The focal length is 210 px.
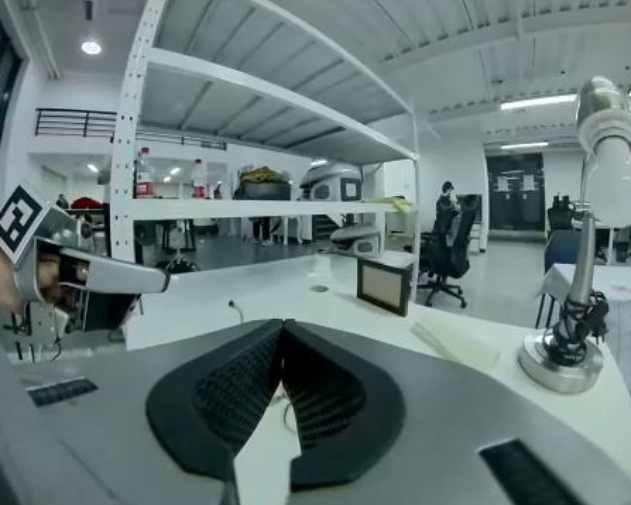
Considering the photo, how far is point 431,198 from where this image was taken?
470.5cm

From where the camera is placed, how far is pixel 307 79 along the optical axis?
108.4 centimetres

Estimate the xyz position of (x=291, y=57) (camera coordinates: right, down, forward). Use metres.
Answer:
(-0.100, -1.048, 0.851)

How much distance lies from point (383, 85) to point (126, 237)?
5.355 ft

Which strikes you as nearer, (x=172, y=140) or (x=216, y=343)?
(x=216, y=343)

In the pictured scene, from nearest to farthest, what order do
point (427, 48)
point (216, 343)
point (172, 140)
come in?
point (216, 343), point (427, 48), point (172, 140)

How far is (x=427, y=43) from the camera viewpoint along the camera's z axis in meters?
1.631

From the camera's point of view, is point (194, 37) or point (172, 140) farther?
point (172, 140)

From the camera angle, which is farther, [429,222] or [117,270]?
[429,222]

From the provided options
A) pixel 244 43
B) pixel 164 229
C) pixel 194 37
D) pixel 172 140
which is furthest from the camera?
pixel 172 140

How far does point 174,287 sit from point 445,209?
3097 mm

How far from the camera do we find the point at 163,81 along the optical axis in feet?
1.420

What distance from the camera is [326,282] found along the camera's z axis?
0.717m

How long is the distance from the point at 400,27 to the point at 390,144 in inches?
66.44

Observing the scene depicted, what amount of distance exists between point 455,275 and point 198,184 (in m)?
2.502

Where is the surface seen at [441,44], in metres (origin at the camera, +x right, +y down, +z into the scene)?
(1.525, -2.204, 1.546)

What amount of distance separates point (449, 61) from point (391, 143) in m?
2.218

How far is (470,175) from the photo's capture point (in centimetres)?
410.3

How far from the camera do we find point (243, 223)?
15.075 feet

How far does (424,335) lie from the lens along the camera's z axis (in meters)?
0.392

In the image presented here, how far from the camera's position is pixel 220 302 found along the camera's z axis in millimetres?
528

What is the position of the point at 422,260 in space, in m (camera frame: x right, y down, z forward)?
(1.333, 0.125, 2.589)

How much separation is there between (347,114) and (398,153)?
63.6 cm
